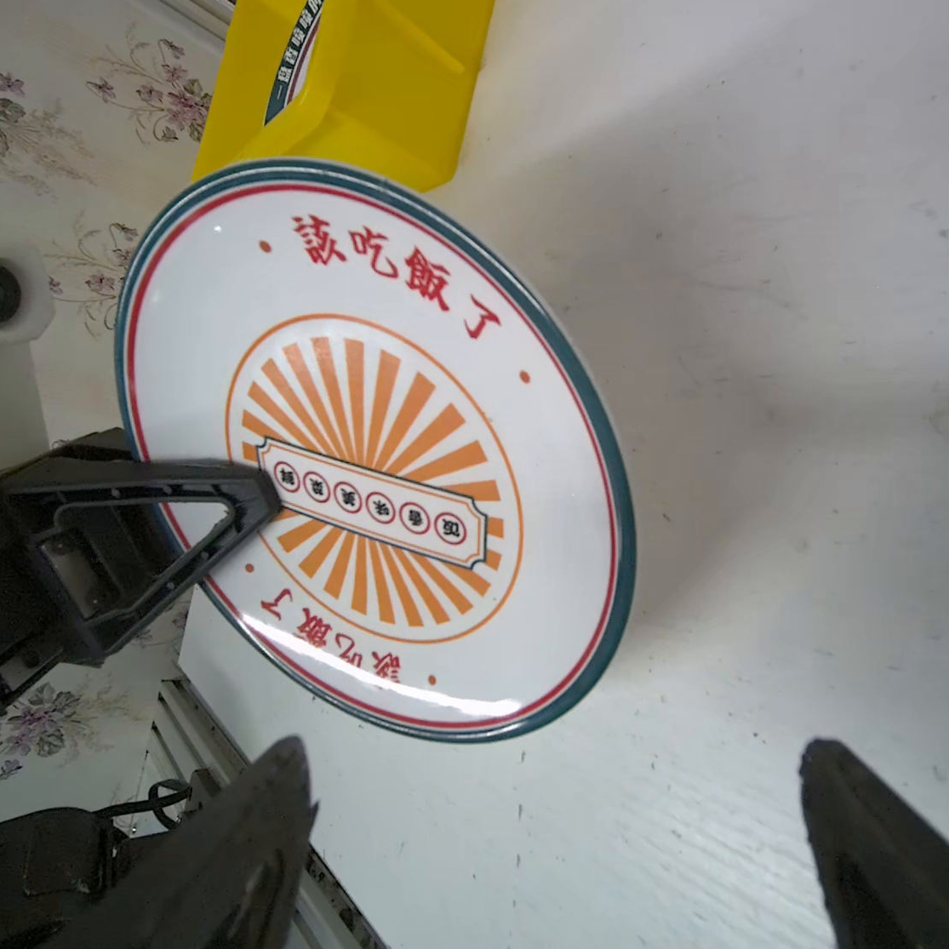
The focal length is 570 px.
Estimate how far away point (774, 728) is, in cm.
16.4
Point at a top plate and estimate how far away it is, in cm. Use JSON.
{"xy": [338, 348], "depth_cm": 16.8}
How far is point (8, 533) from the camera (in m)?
0.186
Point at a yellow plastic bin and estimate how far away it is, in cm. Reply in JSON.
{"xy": [361, 18], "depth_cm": 31.2}
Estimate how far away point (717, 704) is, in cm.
17.7
